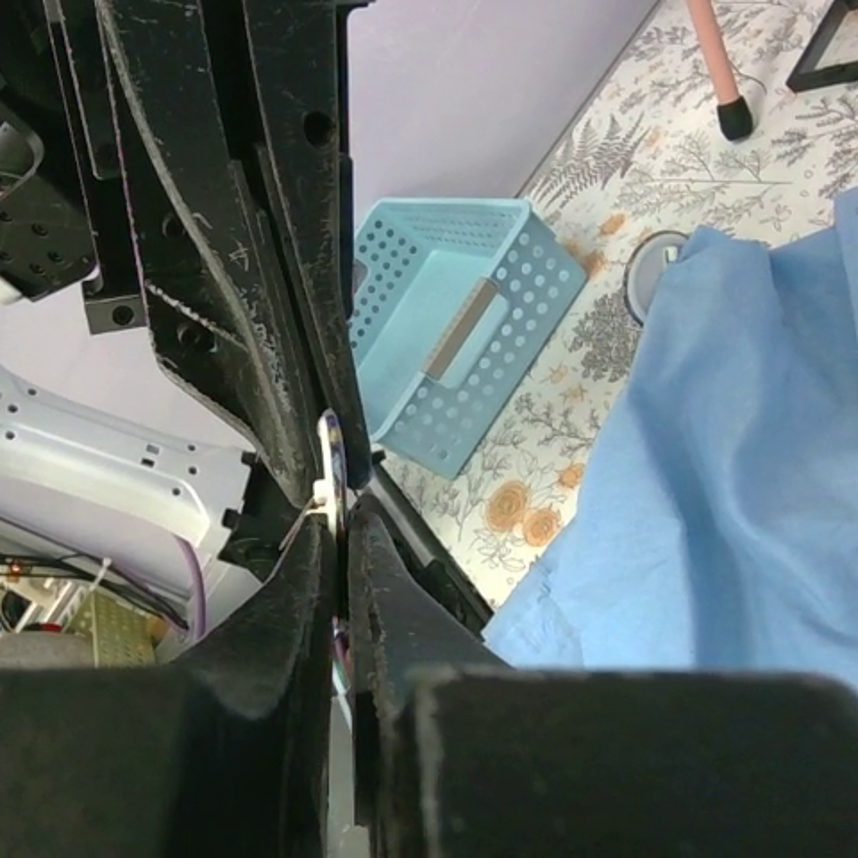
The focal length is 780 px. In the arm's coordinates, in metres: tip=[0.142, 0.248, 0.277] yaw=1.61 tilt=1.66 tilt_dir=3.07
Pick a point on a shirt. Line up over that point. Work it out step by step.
Shirt: at (832, 526)
Where the gripper would land: right of the image
Gap right in the image ≈ 0.032 m (measured in the arm's xy plane; from this camera angle, the point appears left of the landing spot)
Gap up in the image ≈ 0.096 m
Image right, in the arm's axes = (cos(yaw), sin(yaw)) = (cos(1.61), sin(1.61)) = (-0.039, 0.999)
Image up, in the arm's axes = (-sin(yaw), cos(yaw)) = (-0.999, -0.039)
Move = gap right × image right + gap up × image up = 0.032 × (-0.039, 0.999) + 0.096 × (-0.999, -0.039) = (-0.097, 0.028) m
Target = tip + move = (0.142, 0.248) + (-0.097, 0.028) = (0.045, 0.276) m
Distance to move = √((-0.097)² + 0.028²) = 0.101 m
Lined up to begin with (within 0.02 m)? 0.101 ≥ 0.02, so no
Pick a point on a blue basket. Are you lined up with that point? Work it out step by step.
Blue basket: at (469, 299)
Where the gripper would land: right of the image
Gap right in the image ≈ -0.087 m
Gap up in the image ≈ 0.372 m
Image right, in the arm's axes = (cos(yaw), sin(yaw)) = (cos(1.61), sin(1.61)) = (-0.039, 0.999)
Image up, in the arm's axes = (-sin(yaw), cos(yaw)) = (-0.999, -0.039)
Move = gap right × image right + gap up × image up = -0.087 × (-0.039, 0.999) + 0.372 × (-0.999, -0.039) = (-0.368, -0.101) m
Target = tip + move = (0.142, 0.248) + (-0.368, -0.101) = (-0.226, 0.147) m
Distance to move = √((-0.368)² + (-0.101)²) = 0.382 m
Lined up (within 0.02 m)? 0.382 ≥ 0.02, so no
